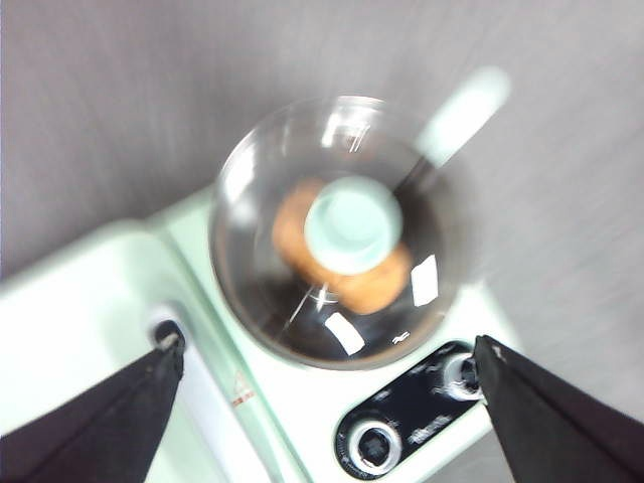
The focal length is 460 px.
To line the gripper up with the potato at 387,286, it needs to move 35 millimetres to the right.
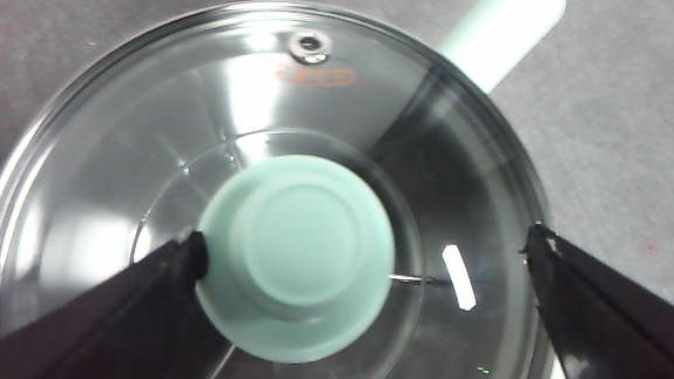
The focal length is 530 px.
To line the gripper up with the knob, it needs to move 16 millimetres to the left.
